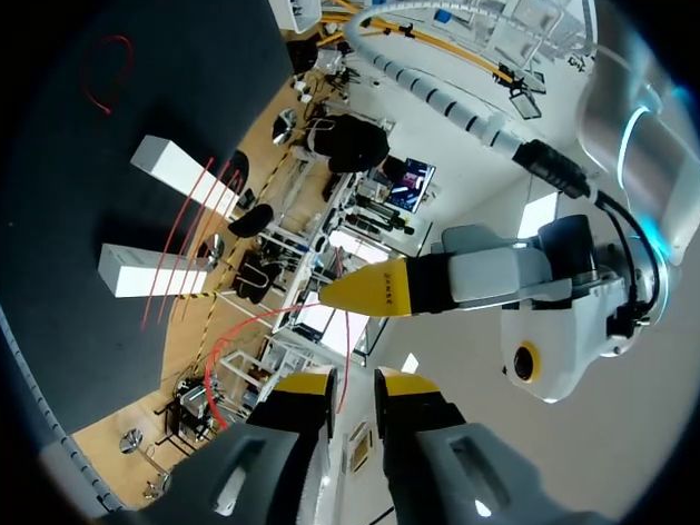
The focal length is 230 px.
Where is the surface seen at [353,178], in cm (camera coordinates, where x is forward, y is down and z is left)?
(208.5, -78.1, -2.8)

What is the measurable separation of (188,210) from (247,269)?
1.120 meters

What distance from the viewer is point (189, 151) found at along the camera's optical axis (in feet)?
1.320

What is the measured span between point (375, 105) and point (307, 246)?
221.4cm

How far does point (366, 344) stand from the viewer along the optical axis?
248.72 inches

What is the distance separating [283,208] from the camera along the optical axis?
268.8 cm

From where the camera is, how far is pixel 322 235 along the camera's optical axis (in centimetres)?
205.2

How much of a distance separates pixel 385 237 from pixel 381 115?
3789 millimetres

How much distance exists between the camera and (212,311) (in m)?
2.120

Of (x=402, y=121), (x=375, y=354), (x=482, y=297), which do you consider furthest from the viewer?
(x=375, y=354)

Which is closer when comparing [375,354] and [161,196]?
[161,196]

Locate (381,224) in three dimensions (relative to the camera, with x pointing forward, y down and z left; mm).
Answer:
(4354, -724, -584)

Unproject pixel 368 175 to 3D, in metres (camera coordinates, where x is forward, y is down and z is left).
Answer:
(2.419, -0.948, -0.201)

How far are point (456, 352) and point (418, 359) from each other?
1.057 meters

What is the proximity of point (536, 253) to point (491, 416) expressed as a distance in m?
1.982

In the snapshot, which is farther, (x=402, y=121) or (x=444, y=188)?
(x=444, y=188)

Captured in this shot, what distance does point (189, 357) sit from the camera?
1.897m

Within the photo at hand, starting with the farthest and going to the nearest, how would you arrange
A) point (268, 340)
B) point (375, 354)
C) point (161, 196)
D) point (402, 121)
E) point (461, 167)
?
point (375, 354)
point (268, 340)
point (461, 167)
point (402, 121)
point (161, 196)

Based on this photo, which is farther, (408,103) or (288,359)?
(288,359)

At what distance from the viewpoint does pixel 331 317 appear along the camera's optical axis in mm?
2364

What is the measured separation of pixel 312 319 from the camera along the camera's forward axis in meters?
2.387

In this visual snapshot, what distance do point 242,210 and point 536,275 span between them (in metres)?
1.938

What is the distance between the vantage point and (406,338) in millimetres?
4509
